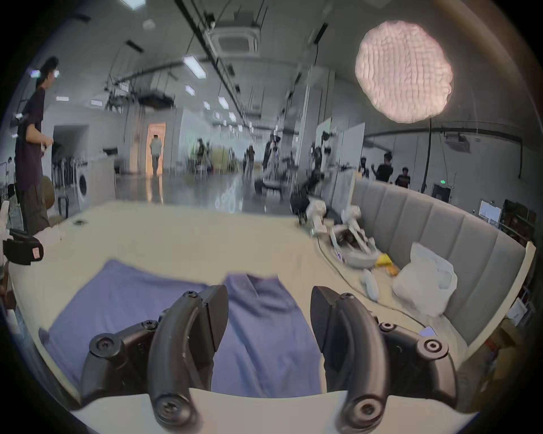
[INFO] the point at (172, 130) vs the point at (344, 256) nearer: The point at (344, 256).
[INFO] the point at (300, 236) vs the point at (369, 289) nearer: The point at (369, 289).
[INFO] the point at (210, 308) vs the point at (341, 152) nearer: The point at (210, 308).
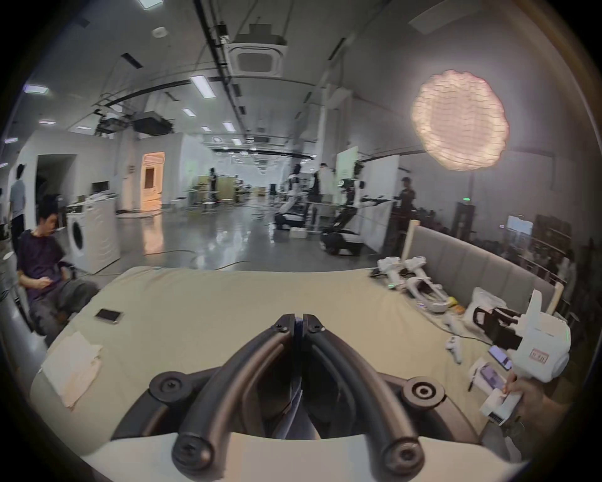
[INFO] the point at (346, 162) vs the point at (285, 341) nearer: The point at (285, 341).
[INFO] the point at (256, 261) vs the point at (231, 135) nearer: The point at (256, 261).
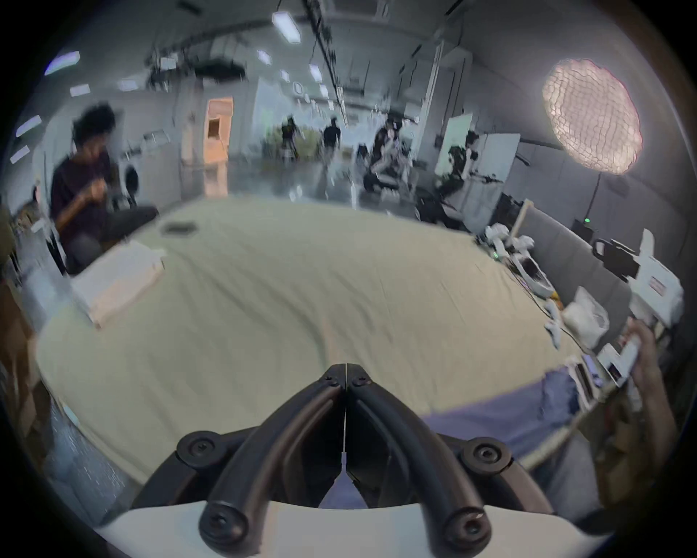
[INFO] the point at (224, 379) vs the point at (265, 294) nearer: The point at (224, 379).
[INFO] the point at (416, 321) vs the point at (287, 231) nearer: The point at (416, 321).
